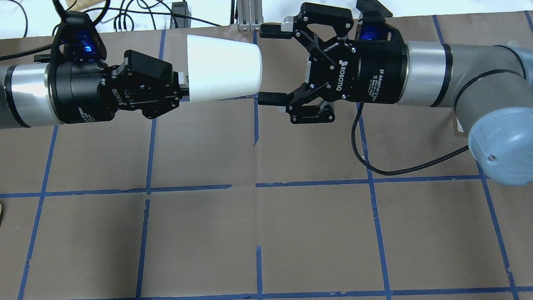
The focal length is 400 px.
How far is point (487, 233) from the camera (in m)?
0.812
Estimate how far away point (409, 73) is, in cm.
46.6
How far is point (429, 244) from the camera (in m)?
0.809
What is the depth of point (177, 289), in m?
0.799
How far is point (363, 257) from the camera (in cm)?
80.4
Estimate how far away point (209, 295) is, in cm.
79.3
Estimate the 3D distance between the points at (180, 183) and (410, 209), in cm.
49.8
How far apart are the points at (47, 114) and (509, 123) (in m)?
0.496
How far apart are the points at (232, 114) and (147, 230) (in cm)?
33.6
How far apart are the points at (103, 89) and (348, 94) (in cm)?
29.6
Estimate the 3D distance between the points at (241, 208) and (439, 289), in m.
0.419
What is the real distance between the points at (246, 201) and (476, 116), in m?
0.522
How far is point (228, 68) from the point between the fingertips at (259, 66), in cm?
6.7
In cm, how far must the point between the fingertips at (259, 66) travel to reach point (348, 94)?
11.6
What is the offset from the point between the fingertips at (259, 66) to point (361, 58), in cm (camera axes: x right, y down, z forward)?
11.7, 0.5, -4.3
